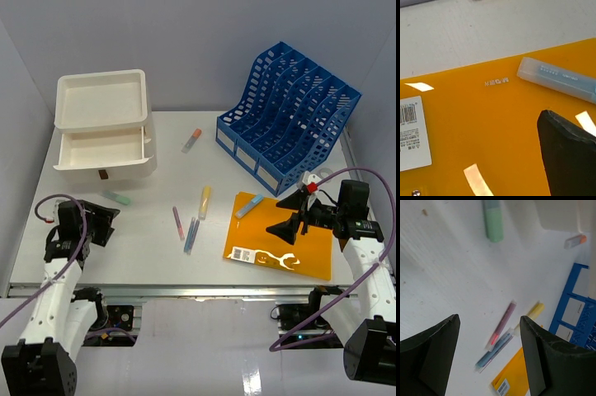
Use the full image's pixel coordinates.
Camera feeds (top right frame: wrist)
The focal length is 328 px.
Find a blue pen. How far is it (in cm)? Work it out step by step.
Position in the image: (579, 85)
Edge pixels: (577, 98), (585, 75)
Size in pixels = √((585 − 577)² + (98 − 75)²) = 24 px
Actual size ≈ 2.2 cm
Depth = focal length × actual size ÷ size in pixels = 328 × 2.2 ÷ 24 = 30.1 cm
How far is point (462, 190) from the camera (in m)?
0.289
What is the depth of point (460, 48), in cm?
35.6
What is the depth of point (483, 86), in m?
0.330
